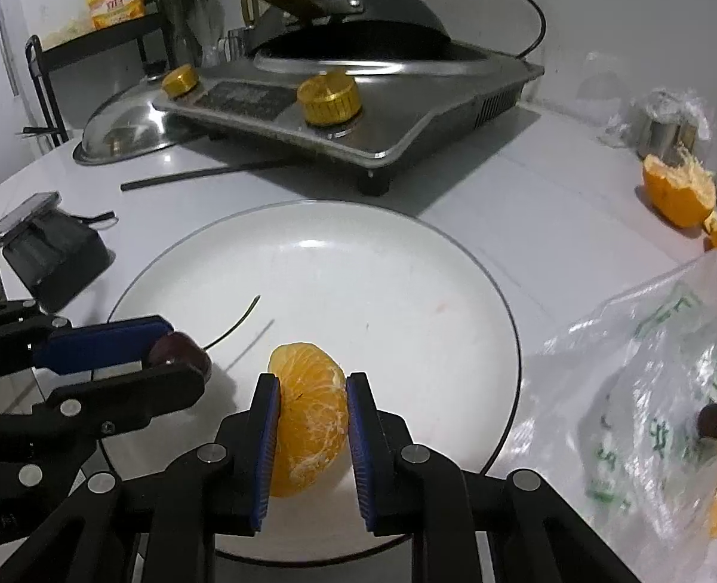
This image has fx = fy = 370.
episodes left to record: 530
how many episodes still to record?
530 episodes

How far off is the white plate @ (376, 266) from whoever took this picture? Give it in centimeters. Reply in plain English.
Along the camera's viewing axis, the white plate @ (376, 266) is 20.1 centimetres out.

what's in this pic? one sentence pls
A kitchen counter with a dark-rimmed white plate, where one black gripper has an orange segment between its fingers and another at the left holds a dark cherry, with a portable cooktop behind.

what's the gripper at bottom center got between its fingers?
a peeled orange segment

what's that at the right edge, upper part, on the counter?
orange peel

